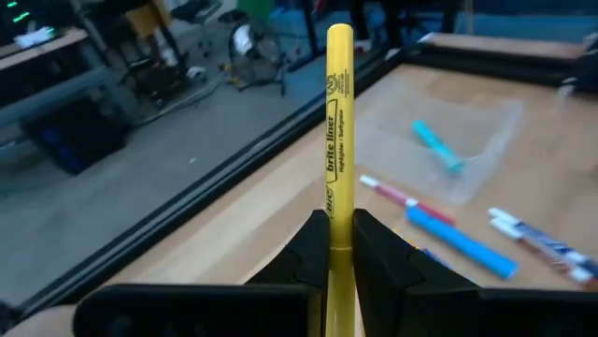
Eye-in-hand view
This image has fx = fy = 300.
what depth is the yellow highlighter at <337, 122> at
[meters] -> 0.100 meters or so.
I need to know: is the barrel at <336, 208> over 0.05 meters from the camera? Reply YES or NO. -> YES
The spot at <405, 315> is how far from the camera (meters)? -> The spot at <405, 315> sits about 0.049 meters away.
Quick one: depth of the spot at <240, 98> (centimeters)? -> 277.7 centimeters.
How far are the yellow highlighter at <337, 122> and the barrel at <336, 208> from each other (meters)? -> They're about 0.028 meters apart.
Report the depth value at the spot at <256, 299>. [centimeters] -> I'd estimate 3.4 centimeters.
